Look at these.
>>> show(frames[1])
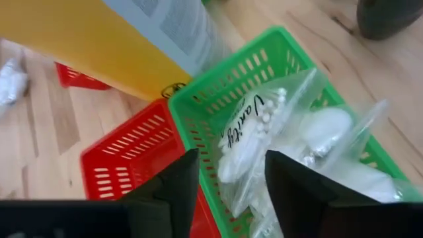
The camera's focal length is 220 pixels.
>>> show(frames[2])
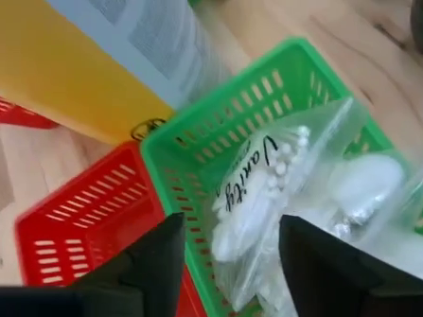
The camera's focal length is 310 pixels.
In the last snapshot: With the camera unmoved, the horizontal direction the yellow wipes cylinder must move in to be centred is right.
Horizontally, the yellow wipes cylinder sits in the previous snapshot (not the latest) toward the left.
